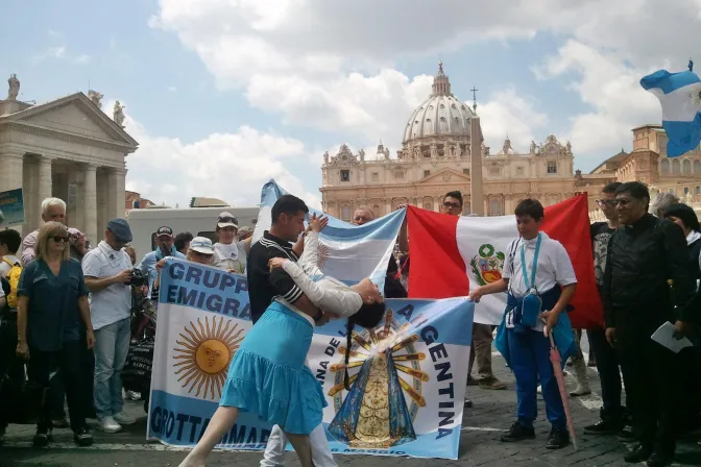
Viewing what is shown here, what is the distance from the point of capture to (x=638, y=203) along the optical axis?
4.73 m

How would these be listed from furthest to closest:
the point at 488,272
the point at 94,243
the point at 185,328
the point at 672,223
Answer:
the point at 94,243, the point at 488,272, the point at 185,328, the point at 672,223

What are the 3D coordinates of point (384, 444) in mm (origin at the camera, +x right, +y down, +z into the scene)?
(242, 1510, 4891)

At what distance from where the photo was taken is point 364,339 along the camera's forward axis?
5.25 m

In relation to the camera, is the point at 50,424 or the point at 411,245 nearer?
the point at 50,424

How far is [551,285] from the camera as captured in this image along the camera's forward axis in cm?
505

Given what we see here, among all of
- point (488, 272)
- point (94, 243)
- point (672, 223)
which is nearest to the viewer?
point (672, 223)

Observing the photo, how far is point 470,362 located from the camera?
7562 millimetres

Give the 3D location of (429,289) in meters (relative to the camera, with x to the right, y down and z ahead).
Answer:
(0.77, 0.54, 6.67)

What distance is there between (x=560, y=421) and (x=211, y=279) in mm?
2884

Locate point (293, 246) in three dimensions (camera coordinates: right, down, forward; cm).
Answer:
(-33, 8, 394)

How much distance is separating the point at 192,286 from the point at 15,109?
3723 cm

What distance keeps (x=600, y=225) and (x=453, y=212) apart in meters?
1.61

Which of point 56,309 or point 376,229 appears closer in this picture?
point 56,309

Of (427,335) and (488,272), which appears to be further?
(488,272)

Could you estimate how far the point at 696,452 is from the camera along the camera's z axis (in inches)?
189

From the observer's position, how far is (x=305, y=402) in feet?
11.8

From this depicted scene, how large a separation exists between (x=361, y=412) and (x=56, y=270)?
8.51 feet

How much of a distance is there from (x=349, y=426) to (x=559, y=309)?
1.75 metres

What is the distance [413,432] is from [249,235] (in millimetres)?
5535

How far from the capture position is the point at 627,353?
4820 mm

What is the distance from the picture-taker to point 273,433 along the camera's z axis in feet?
13.2

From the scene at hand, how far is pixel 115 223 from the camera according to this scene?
6000 millimetres
